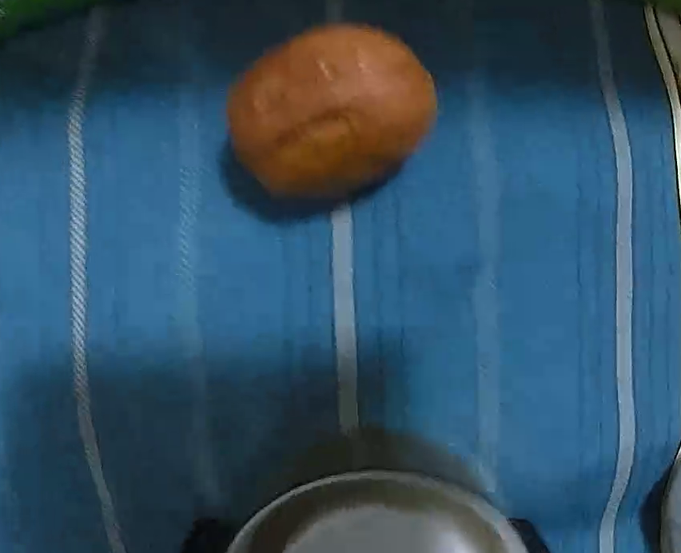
Operator: How far is the point at (428, 210) from me, looking through this camera in cm?
Robot: 9.8 cm.
Operator: Find the blue striped cover. Give the pixel, then the depth in cm.
Robot: (486, 302), 9.7 cm
Operator: Next, the distance between the point at (607, 45) and the point at (394, 378). Measure in cm.
Robot: 9.7 cm.
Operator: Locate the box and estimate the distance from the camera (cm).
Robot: Can't see any box.
